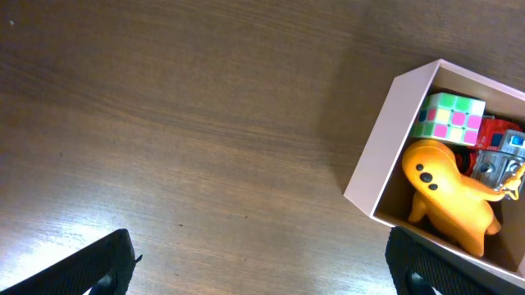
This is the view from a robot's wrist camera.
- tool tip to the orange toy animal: 325 mm
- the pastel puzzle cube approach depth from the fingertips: 243 mm
